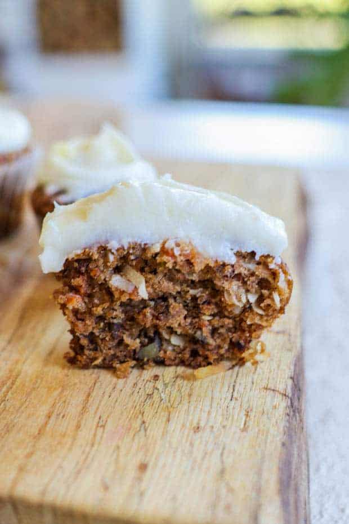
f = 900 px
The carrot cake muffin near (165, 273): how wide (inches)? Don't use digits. three inches
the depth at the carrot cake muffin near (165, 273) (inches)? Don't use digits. ten inches
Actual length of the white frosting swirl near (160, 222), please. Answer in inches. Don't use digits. three inches
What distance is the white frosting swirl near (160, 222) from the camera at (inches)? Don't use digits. ten inches
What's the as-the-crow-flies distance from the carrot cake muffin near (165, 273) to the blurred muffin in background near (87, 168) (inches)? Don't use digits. three inches
